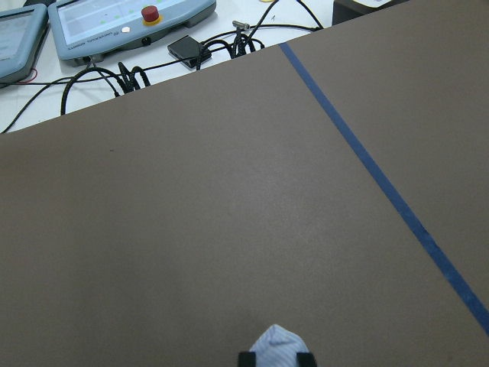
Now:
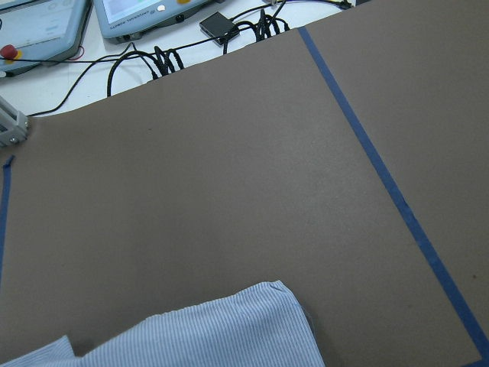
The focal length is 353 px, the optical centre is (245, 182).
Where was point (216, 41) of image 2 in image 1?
[186, 64]
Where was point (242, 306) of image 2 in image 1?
out of view
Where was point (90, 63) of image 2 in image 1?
[43, 85]
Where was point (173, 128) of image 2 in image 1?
[139, 150]
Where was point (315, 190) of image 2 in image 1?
[315, 217]
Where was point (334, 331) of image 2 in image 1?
out of view
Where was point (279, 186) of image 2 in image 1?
[271, 213]
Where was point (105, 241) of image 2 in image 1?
[50, 291]
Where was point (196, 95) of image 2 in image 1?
[167, 113]
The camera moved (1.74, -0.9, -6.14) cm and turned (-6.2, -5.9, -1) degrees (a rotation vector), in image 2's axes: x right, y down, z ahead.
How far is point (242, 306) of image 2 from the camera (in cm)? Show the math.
Same point in image 1: out of view, so can't triangulate
Depth ≈ 29.5 cm
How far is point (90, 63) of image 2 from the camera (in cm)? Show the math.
Same point in image 1: (43, 85)
Lens distortion: small
Corrected for the turn = (43, 85) rotated by (6.2, 5.9, 1) degrees = (85, 46)
Shift in y = 46 − 63 = -17 px
Pixels from centre = 46 − 182 = -136 px
Depth = (focal length × move down − pixels from centre × move ahead) ÷ shift = (353 × (-0.9) − (-136) × (-6.14)) ÷ (-17) = (-317.7 − 835.04) ÷ (-17) = -1152.74 ÷ (-17) = 67.8 cm
